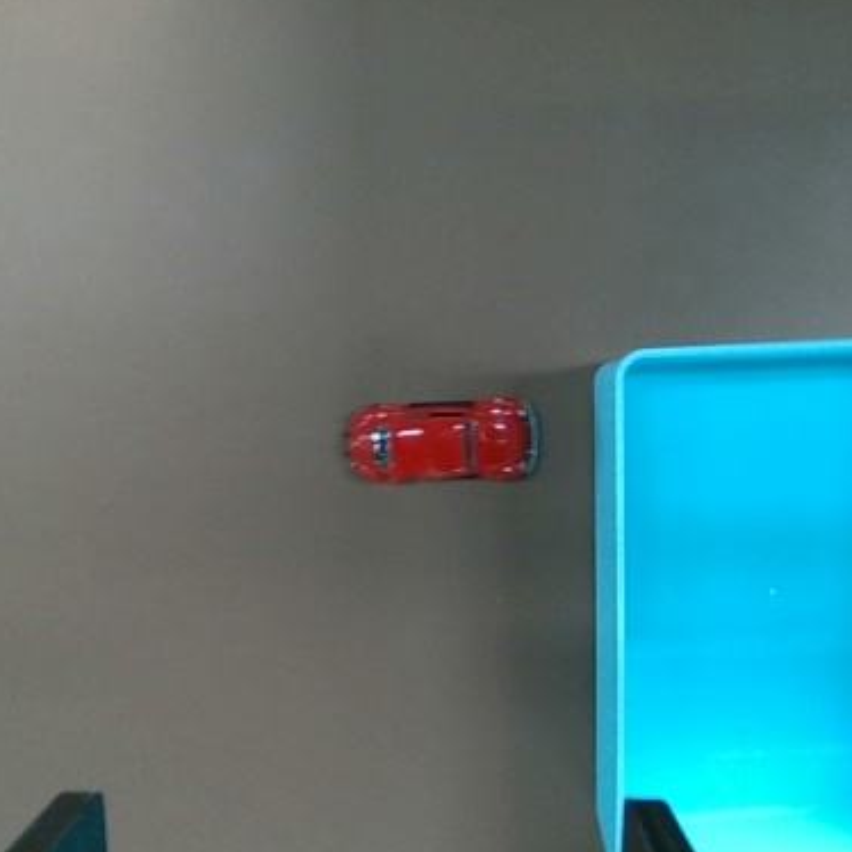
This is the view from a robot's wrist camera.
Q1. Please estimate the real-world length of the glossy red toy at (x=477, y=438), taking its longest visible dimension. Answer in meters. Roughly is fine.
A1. around 0.11 meters

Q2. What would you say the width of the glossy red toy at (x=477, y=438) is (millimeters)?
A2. around 42 millimeters

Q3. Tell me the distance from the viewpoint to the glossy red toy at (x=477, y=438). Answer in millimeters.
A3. around 498 millimeters

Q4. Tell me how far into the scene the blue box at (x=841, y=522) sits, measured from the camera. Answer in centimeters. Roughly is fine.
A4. around 52 centimeters

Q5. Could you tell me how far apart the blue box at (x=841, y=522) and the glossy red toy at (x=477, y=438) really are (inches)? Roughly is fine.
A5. around 9 inches

